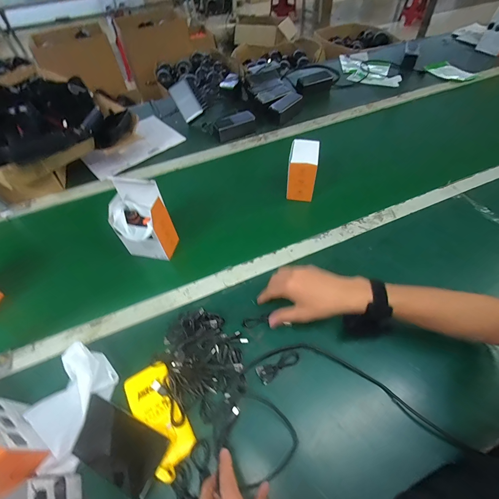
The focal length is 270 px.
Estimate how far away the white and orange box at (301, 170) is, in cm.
68.9
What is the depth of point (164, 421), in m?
0.402
